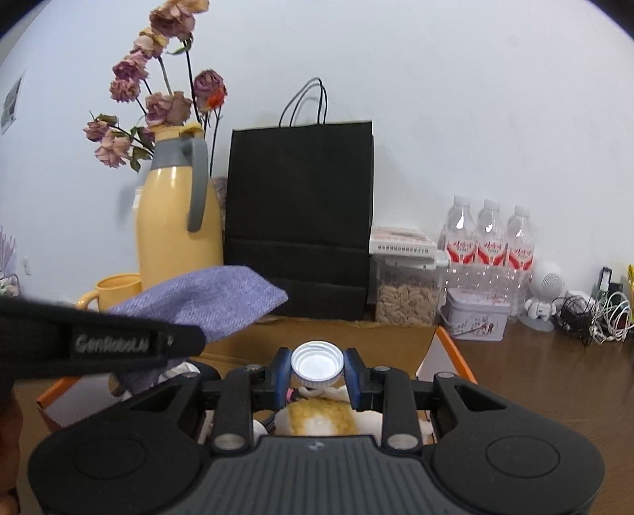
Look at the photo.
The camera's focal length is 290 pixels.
Question: How far from the camera would you say the surface at column 507, row 337 is? (Unit: cm) Answer in a sentence.
Answer: Its depth is about 42.8 cm.

Question: How far from the camera would you say the surface at column 88, row 202 is? (Unit: cm) Answer in a sentence.
Answer: Its depth is about 71.3 cm.

Question: How far from the camera would you say the surface at column 402, row 68 is? (Unit: cm) Answer in a sentence.
Answer: Its depth is about 44.4 cm.

Question: How far from the camera would you say the surface at column 338, row 137 is? (Unit: cm) Answer in a sentence.
Answer: Its depth is about 41.3 cm.

Question: How far from the camera would you say the surface at column 461, row 152 is? (Unit: cm) Answer in a sentence.
Answer: Its depth is about 47.0 cm.

Question: How far from the camera would you say the surface at column 371, row 52 is? (Unit: cm) Answer in a sentence.
Answer: Its depth is about 44.6 cm.

Question: Looking at this photo, what's the depth of the surface at column 163, row 262? (Unit: cm) Answer in a sentence.
Answer: The depth is 37.4 cm.

